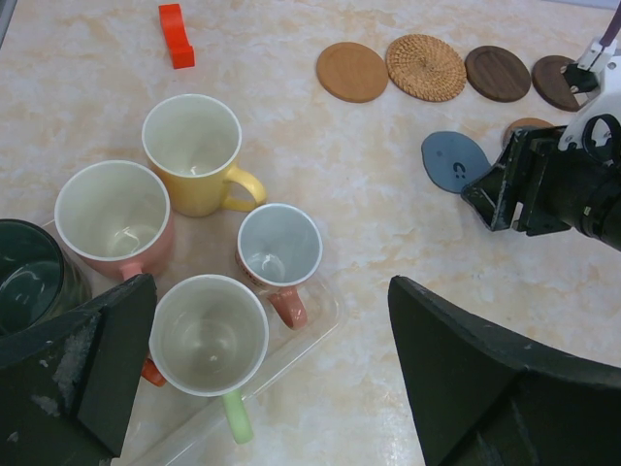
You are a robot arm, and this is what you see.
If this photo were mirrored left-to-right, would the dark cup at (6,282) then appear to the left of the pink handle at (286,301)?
No.
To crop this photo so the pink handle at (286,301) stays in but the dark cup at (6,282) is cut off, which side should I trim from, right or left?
Left.
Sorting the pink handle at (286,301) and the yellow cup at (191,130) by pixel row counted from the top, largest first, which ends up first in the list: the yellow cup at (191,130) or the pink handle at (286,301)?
The pink handle.
